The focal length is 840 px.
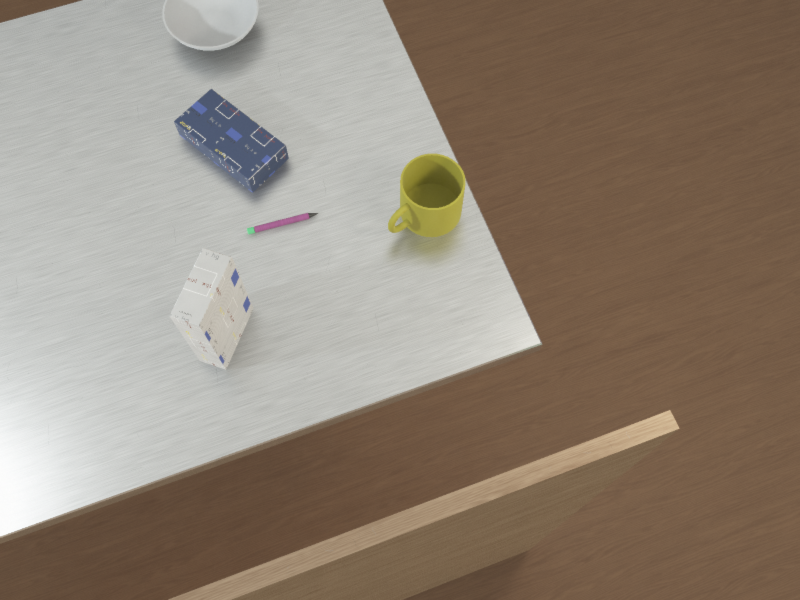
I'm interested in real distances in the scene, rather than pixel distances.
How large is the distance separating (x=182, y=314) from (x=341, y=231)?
0.309 meters

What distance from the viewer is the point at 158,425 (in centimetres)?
111.3

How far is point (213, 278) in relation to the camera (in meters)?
1.013

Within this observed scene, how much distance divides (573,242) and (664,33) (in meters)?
0.717

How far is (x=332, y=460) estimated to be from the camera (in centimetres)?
188.0

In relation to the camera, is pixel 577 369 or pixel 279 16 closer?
pixel 279 16

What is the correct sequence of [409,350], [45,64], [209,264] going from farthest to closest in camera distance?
[45,64], [409,350], [209,264]

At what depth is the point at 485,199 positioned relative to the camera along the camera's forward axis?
213.8 cm

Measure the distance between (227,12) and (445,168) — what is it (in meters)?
0.479

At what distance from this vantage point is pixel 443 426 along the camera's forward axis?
1.910 m

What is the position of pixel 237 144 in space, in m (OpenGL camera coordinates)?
(-0.239, 0.228, -1.238)

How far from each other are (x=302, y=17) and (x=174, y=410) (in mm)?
675

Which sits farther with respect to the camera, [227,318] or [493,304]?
[493,304]

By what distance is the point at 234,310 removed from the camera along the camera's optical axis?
1098 millimetres

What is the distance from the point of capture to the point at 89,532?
71.63 inches

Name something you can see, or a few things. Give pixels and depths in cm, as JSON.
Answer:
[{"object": "pen", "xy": [280, 223], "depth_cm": 122.0}, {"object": "box", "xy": [232, 140], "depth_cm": 124.1}]

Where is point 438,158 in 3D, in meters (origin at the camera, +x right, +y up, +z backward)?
(0.054, 0.199, -1.186)

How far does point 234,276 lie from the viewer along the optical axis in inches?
41.59
